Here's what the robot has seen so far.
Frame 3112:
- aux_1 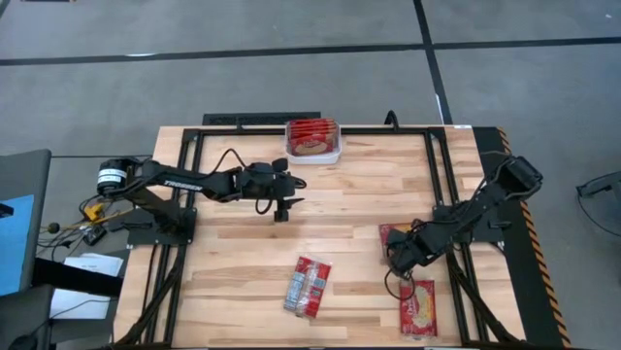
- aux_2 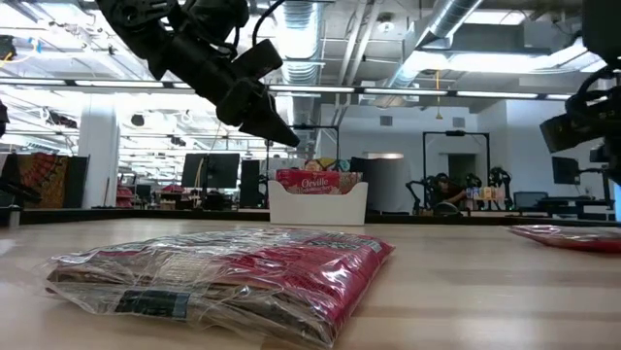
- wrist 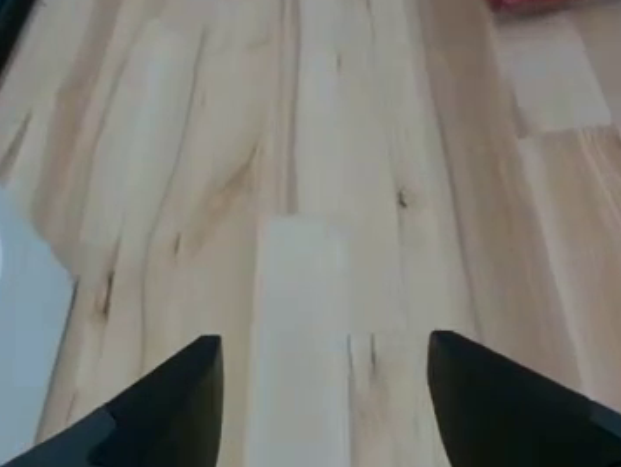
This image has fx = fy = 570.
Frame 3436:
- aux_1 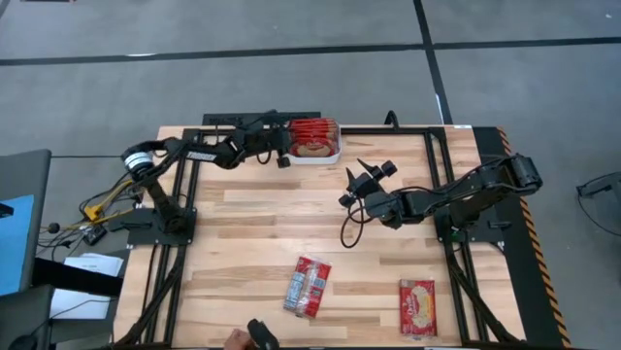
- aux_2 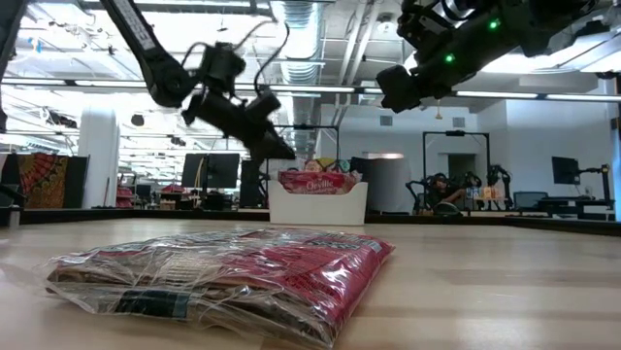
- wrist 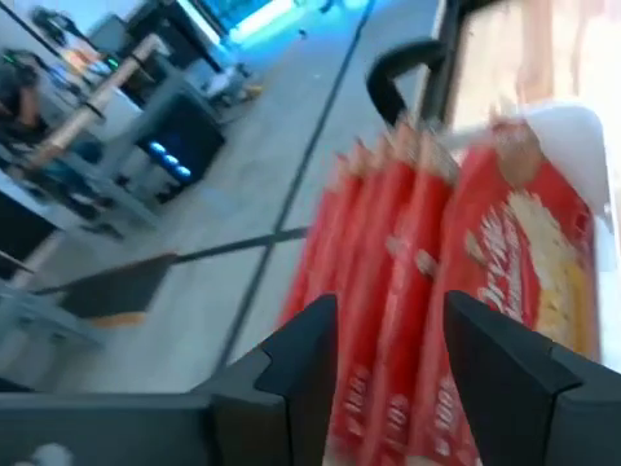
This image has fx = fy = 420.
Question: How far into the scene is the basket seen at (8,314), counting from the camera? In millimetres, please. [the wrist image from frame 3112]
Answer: Around 235 mm.

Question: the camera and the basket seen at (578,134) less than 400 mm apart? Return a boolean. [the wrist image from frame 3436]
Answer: true

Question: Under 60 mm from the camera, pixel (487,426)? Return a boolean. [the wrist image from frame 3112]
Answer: false

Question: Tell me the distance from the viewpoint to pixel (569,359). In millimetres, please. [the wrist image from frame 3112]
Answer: Pixel (569,359) sits about 221 mm away.

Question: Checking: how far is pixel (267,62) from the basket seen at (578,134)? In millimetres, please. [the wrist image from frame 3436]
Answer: About 4254 mm.

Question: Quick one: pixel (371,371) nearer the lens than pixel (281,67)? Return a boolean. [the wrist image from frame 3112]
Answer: true

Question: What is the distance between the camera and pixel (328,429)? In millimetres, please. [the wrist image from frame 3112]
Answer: It's about 223 mm away.

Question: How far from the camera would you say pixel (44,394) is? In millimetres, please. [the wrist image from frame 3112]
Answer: Somewhere near 255 mm.

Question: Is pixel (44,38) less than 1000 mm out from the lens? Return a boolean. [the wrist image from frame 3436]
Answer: false

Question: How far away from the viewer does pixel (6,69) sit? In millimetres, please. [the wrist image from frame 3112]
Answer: I'd say 448 mm.

